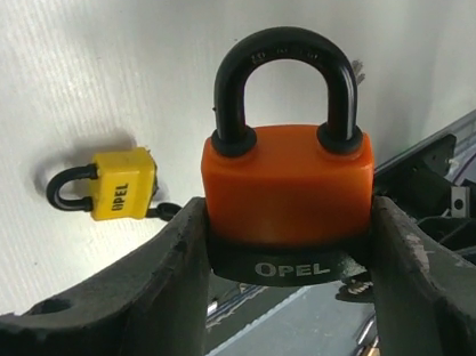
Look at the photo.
A grasp on the orange padlock requires a jaw opening of about 1.6 inches.
The black shackle has a depth from the camera of 4.0 inches.
Measured point to point, the orange padlock at (287, 172) and the black shackle at (280, 43) are 1.2 inches apart.
The range from the camera to the orange padlock is 4.5 inches.
